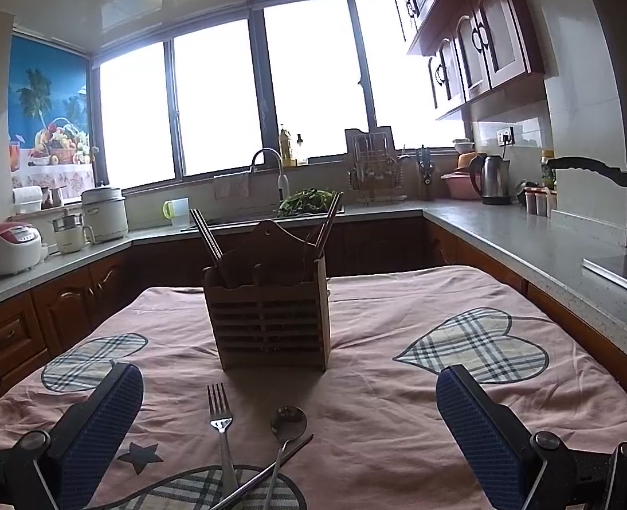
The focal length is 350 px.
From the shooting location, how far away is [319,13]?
2013mm

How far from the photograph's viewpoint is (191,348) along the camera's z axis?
0.499 m

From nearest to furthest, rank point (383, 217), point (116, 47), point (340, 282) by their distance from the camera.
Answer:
point (340, 282) < point (383, 217) < point (116, 47)

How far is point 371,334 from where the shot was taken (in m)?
0.505

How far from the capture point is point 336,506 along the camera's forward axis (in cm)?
21.7

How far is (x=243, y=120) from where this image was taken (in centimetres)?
222.0

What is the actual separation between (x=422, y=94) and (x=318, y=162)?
836mm

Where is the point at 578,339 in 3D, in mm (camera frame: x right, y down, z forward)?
(381, 116, 388)

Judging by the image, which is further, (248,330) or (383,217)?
(383,217)

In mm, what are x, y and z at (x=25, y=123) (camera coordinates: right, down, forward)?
(-1726, -825, 1500)

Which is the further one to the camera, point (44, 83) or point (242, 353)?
point (44, 83)

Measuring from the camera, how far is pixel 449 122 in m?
2.070

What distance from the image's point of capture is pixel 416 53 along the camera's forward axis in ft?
5.893

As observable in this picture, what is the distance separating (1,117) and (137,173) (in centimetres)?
118.8

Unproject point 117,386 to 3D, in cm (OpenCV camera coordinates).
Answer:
(-5.6, 3.8, 8.6)

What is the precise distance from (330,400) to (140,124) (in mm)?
2557

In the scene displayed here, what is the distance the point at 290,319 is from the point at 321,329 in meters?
0.038

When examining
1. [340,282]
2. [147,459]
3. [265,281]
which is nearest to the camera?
[147,459]

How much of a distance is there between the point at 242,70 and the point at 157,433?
7.739ft

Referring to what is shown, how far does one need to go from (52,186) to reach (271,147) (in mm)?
1491

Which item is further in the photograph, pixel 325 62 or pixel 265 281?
pixel 325 62

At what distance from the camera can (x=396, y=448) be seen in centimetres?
26.8

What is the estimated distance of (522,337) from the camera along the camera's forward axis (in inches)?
16.10
